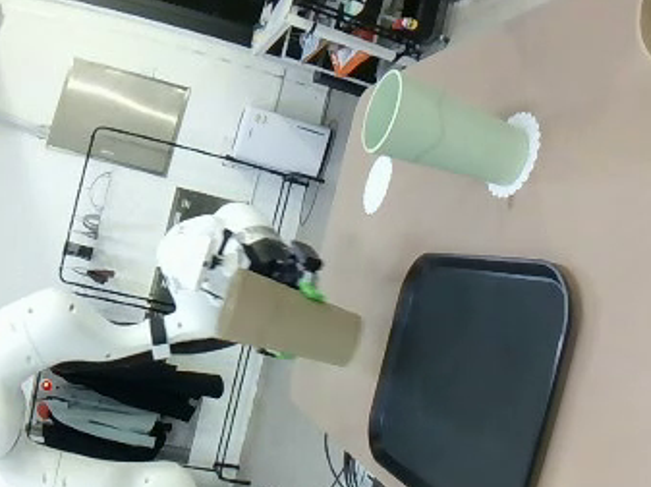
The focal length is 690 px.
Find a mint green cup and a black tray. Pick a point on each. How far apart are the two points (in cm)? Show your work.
Mint green cup: pixel (418, 124), depth ≈ 64.2 cm
Black tray: pixel (474, 366), depth ≈ 70.3 cm
Gap across the image ≈ 24.5 cm
Depth gap = 70.3 − 64.2 = 6.1 cm
Total distance = √(gap across the image² + depth gap²) = √(24.5² + 6.1²) = 25.2 cm
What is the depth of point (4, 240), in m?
4.274
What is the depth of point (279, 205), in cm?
462.8
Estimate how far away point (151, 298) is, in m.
4.499
